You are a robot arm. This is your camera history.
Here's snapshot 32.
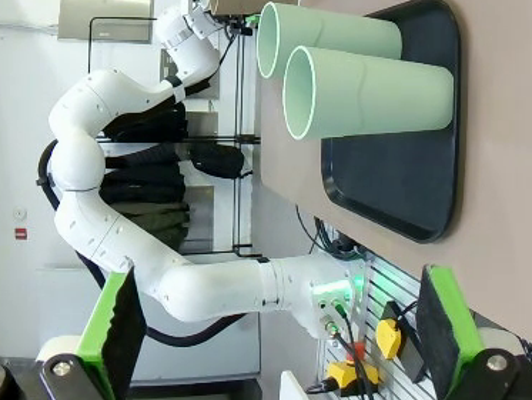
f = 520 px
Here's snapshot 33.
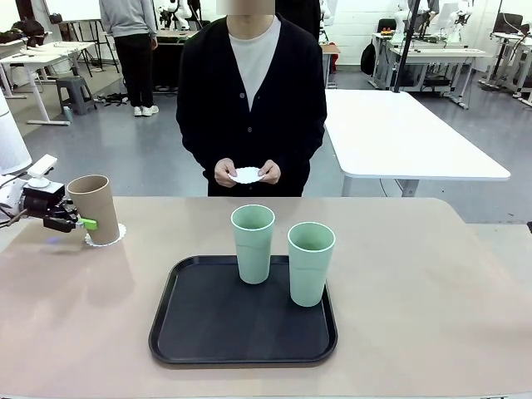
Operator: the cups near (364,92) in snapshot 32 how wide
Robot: 7.3 centimetres.
